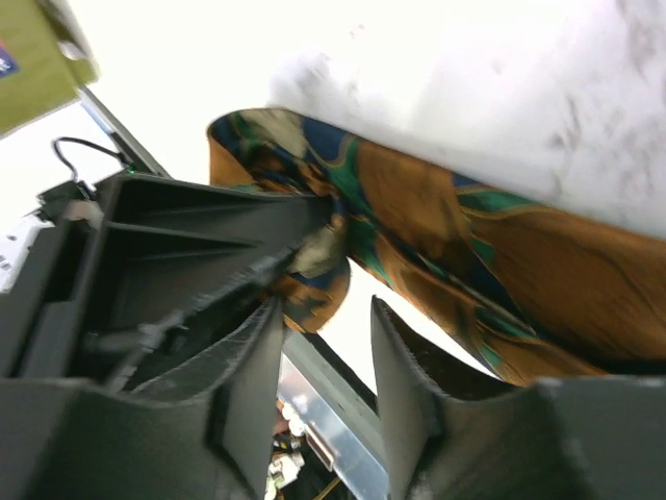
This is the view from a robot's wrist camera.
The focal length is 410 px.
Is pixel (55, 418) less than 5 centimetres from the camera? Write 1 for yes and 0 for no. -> 1
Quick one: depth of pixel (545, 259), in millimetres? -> roughly 98 millimetres
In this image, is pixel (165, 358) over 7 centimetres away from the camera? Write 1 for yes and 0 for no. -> 1
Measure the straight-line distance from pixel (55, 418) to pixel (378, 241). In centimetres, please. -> roughly 12.3 centimetres
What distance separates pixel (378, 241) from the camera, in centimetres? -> roughly 14.7 centimetres
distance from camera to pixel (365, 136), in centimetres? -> roughly 13.6 centimetres
